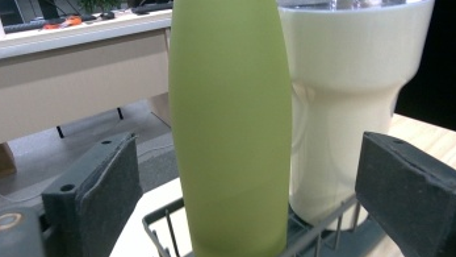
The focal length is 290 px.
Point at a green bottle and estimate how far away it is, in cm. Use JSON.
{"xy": [229, 127], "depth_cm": 12.9}
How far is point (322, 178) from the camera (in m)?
0.230
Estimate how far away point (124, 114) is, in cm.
225.6
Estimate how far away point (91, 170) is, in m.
0.074
